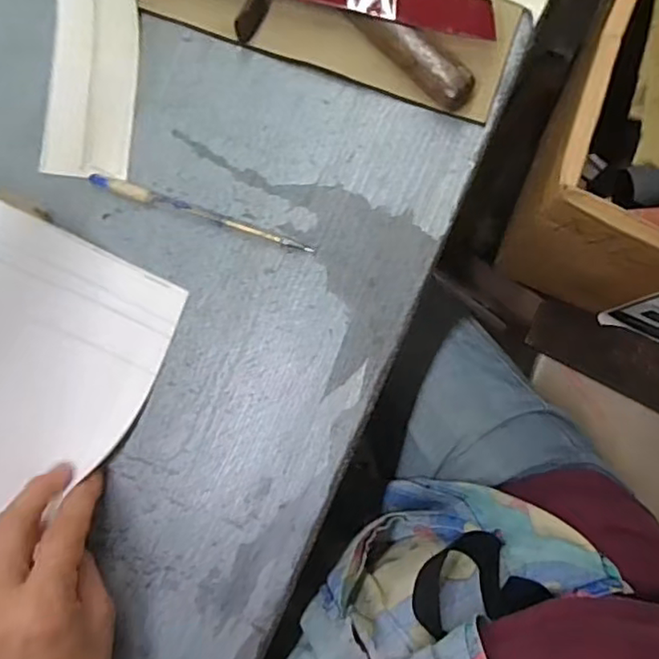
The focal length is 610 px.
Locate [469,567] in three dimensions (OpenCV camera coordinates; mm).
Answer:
(91, 152, 377)

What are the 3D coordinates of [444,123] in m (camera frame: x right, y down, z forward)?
(0.075, -0.132, 0.385)

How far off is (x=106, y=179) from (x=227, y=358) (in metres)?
0.14

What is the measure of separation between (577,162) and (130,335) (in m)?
0.29

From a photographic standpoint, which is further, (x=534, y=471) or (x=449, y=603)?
(x=534, y=471)

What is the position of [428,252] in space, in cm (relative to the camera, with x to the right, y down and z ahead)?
(6.4, -4.9, 38.3)

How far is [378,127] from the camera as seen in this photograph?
0.39m

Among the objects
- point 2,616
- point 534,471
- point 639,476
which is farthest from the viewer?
point 639,476

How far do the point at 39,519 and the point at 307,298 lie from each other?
0.632 feet

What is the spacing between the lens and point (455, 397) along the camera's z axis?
47.1 cm

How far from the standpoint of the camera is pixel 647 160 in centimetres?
30.3

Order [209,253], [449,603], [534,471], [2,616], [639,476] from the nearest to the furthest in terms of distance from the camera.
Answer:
[2,616], [449,603], [209,253], [534,471], [639,476]

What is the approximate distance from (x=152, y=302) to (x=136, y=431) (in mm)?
81

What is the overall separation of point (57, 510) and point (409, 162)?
29.2cm

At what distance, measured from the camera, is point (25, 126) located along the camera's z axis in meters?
0.42

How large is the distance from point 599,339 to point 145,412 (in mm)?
411

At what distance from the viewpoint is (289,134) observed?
0.40 metres

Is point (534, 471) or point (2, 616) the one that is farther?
point (534, 471)

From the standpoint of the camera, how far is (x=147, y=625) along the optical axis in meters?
0.39

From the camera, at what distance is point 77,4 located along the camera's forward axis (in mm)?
418

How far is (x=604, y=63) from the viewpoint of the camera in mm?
356

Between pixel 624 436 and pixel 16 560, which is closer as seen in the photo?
pixel 16 560

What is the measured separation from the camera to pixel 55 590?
1.071ft
